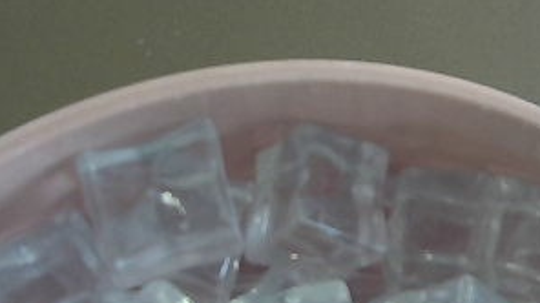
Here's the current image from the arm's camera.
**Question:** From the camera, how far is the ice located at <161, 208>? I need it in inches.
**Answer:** 6.1

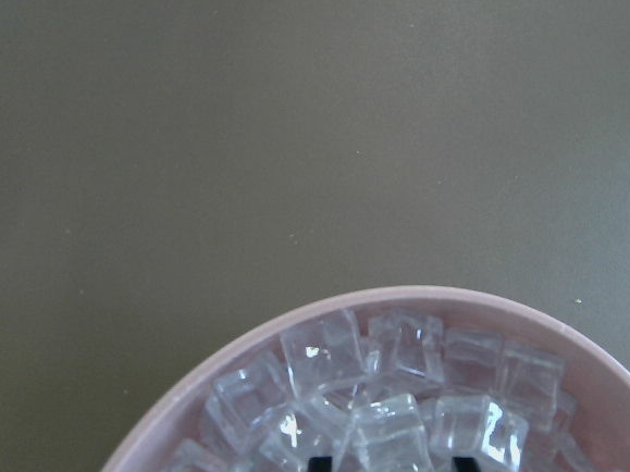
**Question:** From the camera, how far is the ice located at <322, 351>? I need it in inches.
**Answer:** 6.7

